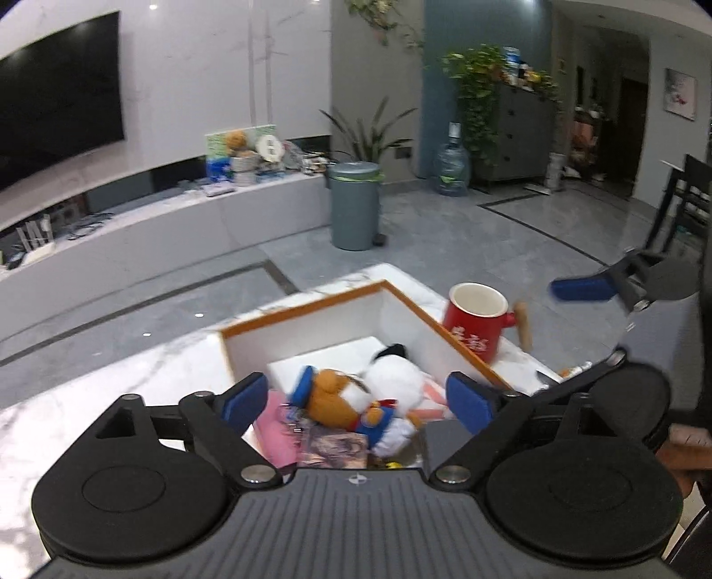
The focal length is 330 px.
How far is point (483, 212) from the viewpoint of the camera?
205.1 centimetres

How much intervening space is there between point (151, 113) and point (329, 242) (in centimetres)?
115.5

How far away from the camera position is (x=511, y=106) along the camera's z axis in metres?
2.064

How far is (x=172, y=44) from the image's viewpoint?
1.061m

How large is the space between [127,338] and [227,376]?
3.126 feet

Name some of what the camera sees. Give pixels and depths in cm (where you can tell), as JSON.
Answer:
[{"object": "picture card", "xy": [334, 448]}, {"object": "orange-rimmed white box", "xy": [303, 307]}, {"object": "red mug", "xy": [479, 321], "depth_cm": 40.3}, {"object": "marble table", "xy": [89, 401], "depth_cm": 34.8}, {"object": "white plush", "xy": [394, 374]}, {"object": "low white TV console", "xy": [156, 223], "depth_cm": 128.5}]

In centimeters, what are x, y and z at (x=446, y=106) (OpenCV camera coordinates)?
(67.0, -141.9, 211.2)

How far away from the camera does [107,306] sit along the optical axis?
120.6cm

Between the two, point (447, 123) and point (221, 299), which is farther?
point (447, 123)

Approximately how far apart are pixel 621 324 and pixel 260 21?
224.9 centimetres

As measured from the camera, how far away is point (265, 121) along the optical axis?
157.3cm

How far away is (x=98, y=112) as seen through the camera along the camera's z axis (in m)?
0.969

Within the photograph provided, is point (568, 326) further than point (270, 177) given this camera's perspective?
No

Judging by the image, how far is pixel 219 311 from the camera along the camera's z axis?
1198 mm

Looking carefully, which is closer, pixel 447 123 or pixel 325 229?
pixel 325 229

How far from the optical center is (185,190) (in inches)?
60.02

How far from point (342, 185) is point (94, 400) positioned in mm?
1273

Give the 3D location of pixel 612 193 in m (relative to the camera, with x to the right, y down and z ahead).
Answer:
(3.147, -1.269, 3.032)
